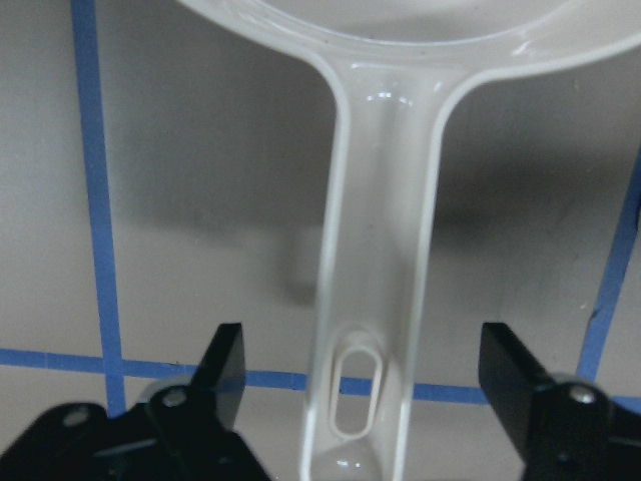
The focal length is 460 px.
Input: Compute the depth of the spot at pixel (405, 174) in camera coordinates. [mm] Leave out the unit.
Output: 175
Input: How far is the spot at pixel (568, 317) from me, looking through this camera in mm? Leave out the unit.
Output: 219
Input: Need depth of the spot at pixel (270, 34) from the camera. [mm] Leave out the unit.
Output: 190
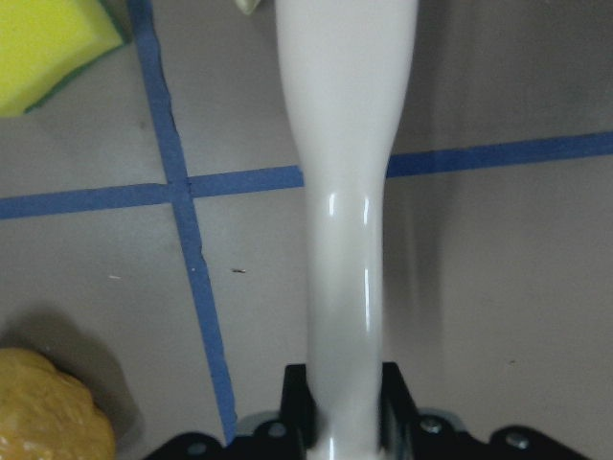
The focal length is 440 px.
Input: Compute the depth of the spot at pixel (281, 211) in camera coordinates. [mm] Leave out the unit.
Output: 201
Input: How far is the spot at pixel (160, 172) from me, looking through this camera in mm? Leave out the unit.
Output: 195
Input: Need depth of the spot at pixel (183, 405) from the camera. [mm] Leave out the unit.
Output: 241
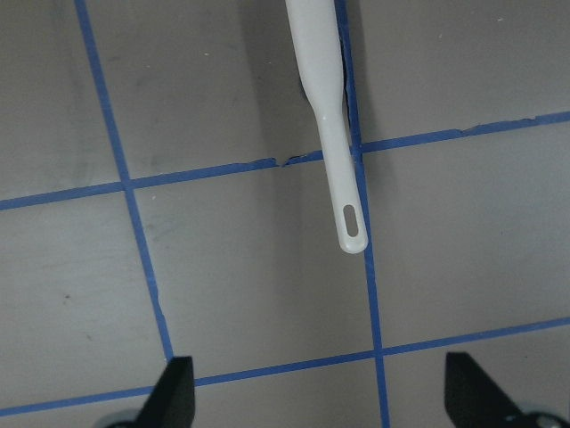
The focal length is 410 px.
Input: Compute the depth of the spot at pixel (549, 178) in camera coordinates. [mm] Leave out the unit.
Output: 442
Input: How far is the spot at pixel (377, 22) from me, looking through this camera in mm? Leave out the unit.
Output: 393
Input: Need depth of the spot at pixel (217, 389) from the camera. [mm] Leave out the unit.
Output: 485
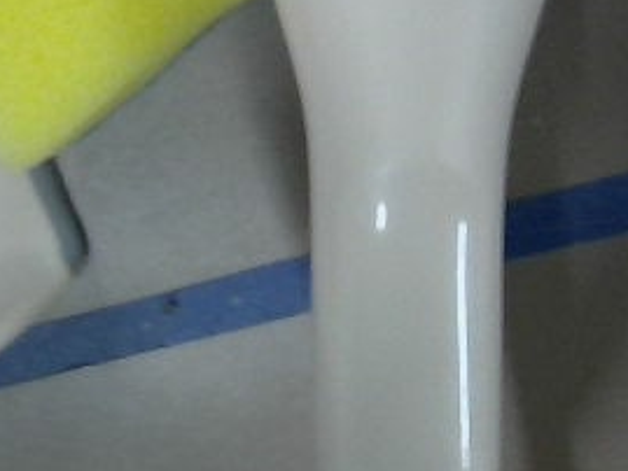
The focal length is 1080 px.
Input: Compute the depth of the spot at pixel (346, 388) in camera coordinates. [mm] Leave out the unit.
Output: 130
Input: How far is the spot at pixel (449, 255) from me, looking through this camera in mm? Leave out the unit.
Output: 126
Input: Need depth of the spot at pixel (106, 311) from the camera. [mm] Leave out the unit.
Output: 187
